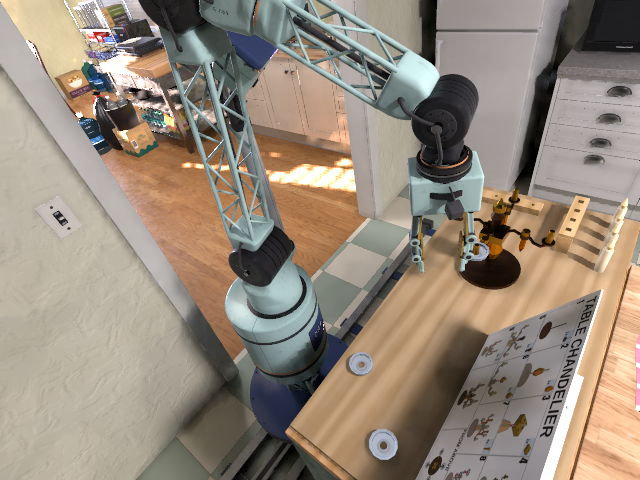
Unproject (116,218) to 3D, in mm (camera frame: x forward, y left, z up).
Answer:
(1190, 661, 70)

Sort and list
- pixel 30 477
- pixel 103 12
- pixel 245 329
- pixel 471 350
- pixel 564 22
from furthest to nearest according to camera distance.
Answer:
1. pixel 103 12
2. pixel 564 22
3. pixel 30 477
4. pixel 245 329
5. pixel 471 350

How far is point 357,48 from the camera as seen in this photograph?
0.52m

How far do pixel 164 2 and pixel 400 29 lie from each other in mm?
1934

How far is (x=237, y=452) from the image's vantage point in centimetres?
165.9

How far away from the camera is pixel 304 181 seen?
10.539ft

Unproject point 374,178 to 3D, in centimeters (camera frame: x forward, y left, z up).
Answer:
(243.5, -36.2, 40.9)

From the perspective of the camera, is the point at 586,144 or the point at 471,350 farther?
the point at 586,144

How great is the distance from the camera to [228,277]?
249.7cm

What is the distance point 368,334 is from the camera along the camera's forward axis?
3.055 ft

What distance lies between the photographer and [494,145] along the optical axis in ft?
7.76

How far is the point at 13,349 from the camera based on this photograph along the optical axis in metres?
1.09

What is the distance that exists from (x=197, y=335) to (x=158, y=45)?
3.58 m

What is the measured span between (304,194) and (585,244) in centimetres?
225.7

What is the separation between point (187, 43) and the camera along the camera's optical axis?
617mm

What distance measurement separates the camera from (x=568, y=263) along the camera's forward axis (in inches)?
38.74

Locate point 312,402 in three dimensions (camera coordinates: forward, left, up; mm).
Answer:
(828, 17, -367)

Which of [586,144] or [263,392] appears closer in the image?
[263,392]

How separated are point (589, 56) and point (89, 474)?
3047mm

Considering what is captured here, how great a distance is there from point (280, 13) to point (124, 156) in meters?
4.41

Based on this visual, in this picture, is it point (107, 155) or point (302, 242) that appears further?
point (107, 155)

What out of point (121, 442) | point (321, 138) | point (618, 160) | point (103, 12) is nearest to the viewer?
point (121, 442)

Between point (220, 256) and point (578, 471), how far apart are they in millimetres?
2355
